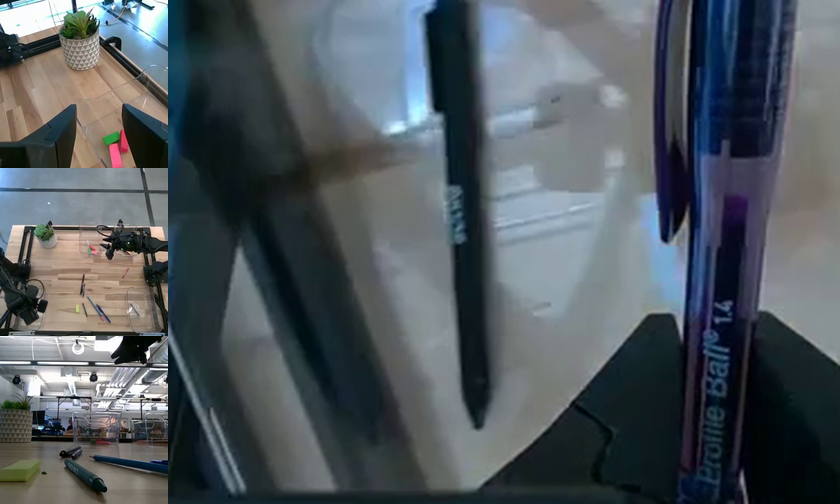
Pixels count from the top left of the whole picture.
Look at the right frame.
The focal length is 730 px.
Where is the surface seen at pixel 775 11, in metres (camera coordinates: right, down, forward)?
(0.029, -0.026, 0.072)

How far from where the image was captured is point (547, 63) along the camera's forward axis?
221 mm

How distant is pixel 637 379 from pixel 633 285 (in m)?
0.15

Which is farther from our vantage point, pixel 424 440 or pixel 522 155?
pixel 424 440

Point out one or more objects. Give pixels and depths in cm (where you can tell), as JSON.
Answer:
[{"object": "black pen", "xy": [462, 200], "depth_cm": 23.9}, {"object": "purple see-through pen", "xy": [722, 153]}]

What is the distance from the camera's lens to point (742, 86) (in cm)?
7.5

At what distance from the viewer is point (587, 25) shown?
21.4 cm

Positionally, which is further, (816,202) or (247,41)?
(247,41)

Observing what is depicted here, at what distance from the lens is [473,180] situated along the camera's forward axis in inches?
9.29

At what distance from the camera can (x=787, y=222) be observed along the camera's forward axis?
21.6 cm

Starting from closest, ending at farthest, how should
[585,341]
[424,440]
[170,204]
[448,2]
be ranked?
[170,204] → [448,2] → [585,341] → [424,440]

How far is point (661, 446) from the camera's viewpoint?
7.2 centimetres

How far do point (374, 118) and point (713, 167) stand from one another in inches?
6.90

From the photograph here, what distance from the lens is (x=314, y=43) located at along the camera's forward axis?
0.24m

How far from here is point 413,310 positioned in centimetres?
25.5

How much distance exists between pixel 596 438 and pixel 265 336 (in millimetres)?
219

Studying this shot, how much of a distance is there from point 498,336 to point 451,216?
0.144ft

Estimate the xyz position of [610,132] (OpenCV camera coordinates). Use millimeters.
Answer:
(33, -37, 221)
